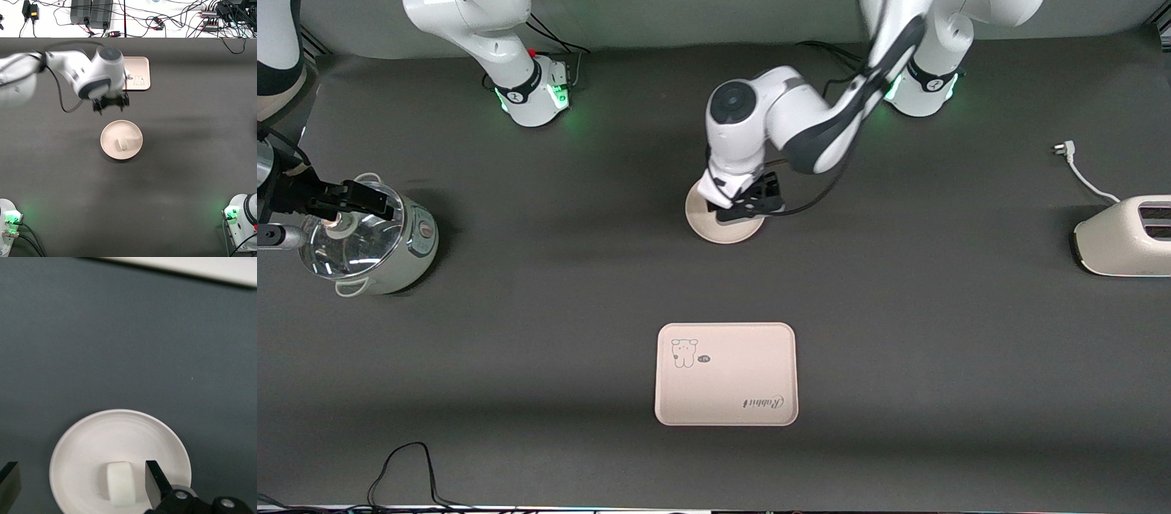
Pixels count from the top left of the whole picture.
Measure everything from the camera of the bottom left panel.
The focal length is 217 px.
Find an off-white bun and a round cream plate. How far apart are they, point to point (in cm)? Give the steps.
Off-white bun: at (120, 484), depth ≈ 30.7 cm
Round cream plate: at (84, 436), depth ≈ 31.0 cm
Offset in the image plane ≈ 8.5 cm
Depth offset = 31.0 - 30.7 = 0.3 cm
Total distance = √(offset in the image plane² + depth offset²) = √(8.5² + 0.3²) = 8.5 cm
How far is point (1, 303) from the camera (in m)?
0.301
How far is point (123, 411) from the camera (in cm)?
29.0
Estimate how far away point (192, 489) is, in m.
0.325
